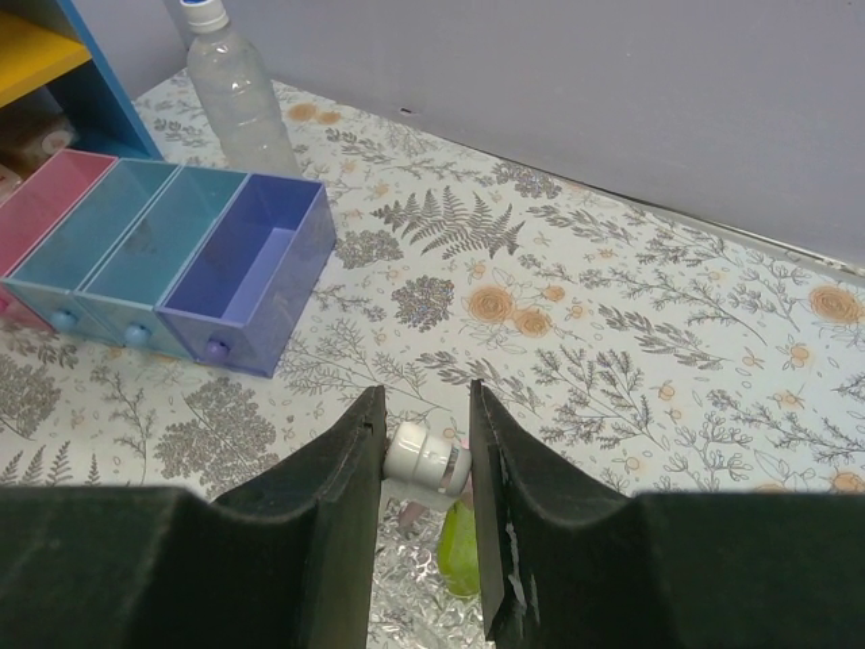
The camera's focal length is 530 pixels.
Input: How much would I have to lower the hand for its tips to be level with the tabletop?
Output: About 24.4cm
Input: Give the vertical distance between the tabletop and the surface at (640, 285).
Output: About 0.0cm
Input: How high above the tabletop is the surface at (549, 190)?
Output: About 0.0cm
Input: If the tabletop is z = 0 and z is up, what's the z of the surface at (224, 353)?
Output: About 3.6cm
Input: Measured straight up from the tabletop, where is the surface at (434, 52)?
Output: About 8.3cm
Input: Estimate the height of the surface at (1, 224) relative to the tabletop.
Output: About 6.0cm
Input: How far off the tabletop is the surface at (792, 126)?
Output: About 9.7cm
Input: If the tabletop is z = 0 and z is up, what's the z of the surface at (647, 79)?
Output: About 10.7cm
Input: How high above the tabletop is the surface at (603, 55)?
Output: About 11.9cm
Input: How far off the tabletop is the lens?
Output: About 37.6cm
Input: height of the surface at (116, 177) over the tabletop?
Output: About 6.3cm
